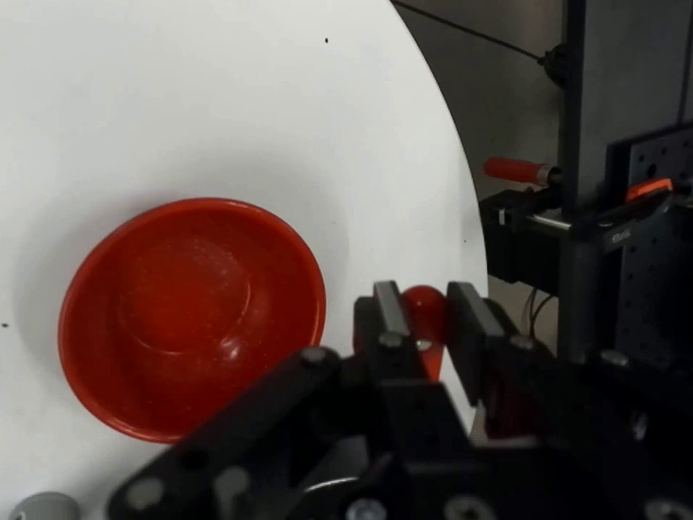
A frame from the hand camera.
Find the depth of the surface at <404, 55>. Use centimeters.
Approx. 39.0 centimeters.
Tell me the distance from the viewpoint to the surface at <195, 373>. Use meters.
Approx. 0.374 meters.
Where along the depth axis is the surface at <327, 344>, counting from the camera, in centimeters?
Approx. 42.9 centimeters.
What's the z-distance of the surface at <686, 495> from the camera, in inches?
Approx. 3.1 inches.
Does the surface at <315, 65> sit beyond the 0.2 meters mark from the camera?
Yes.
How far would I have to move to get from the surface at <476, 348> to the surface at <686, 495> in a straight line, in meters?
Approx. 0.063 meters.
